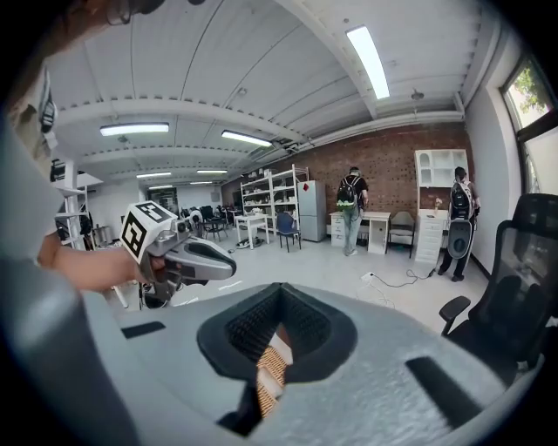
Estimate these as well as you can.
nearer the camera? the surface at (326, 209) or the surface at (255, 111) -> the surface at (255, 111)
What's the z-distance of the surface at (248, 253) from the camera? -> 2.93m
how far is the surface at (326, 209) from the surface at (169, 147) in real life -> 4.73m
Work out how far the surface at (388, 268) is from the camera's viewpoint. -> 1.63m
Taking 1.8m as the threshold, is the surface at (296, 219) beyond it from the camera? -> yes
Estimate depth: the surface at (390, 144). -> 2.02m
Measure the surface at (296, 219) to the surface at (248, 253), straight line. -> 1.57m
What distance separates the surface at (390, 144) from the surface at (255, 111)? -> 2.81m
